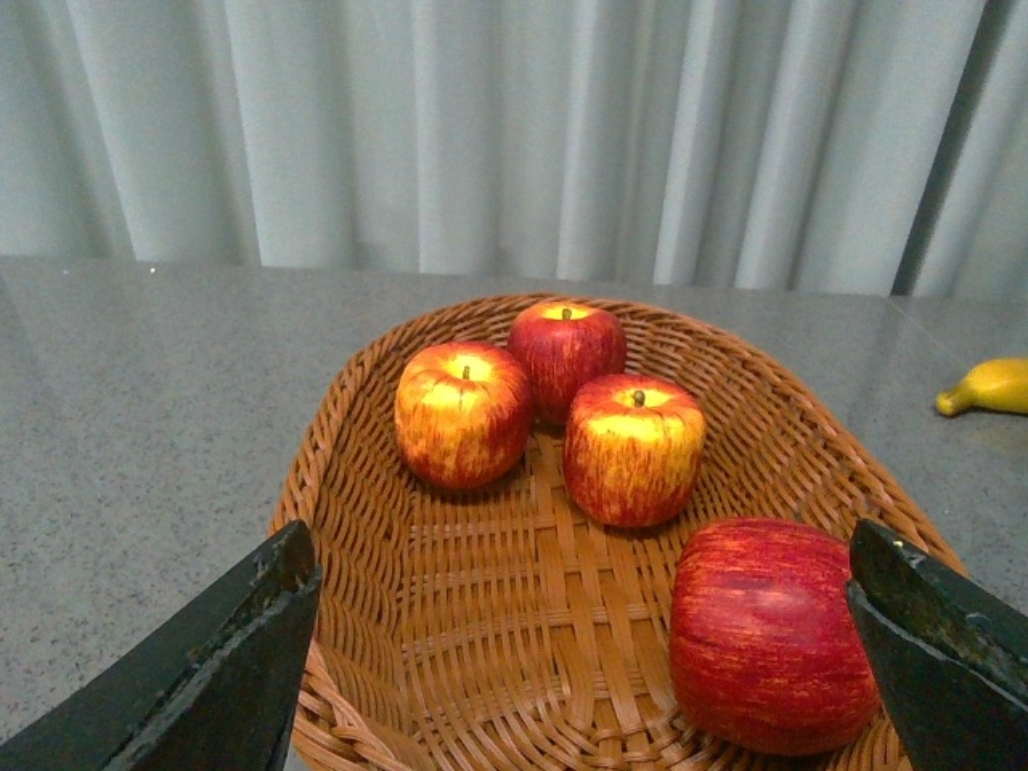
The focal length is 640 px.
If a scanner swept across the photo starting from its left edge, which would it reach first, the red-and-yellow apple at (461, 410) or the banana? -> The red-and-yellow apple
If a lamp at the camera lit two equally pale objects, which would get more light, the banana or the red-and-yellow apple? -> The red-and-yellow apple
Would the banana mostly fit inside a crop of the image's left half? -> No
